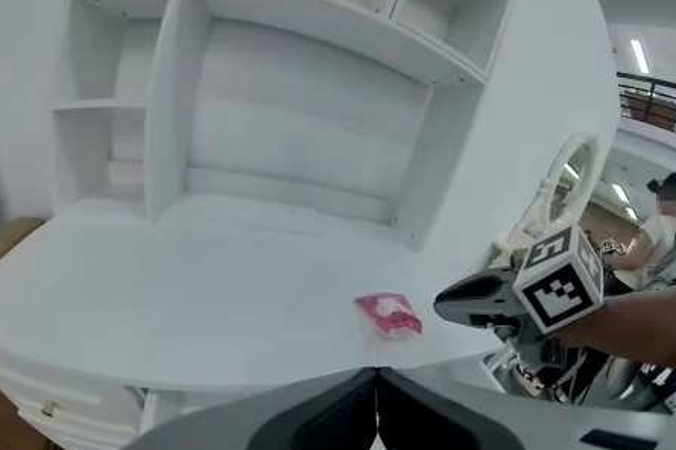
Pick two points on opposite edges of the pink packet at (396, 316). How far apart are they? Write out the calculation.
True span ≈ 8.6 cm
Opposite edges: (363, 316), (416, 316)
Span in pixels = 416 - 363 = 53 px
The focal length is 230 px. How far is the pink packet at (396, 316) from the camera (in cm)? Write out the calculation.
Depth = focal length * true span / span in pixels = 230 * 8.6 / 53 = 37.3 cm
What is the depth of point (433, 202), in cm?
65.7
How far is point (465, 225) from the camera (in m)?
1.060
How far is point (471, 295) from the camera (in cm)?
30.3
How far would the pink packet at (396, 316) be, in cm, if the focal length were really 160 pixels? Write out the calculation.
Depth = focal length * true span / span in pixels = 160 * 8.6 / 53 = 26.0 cm
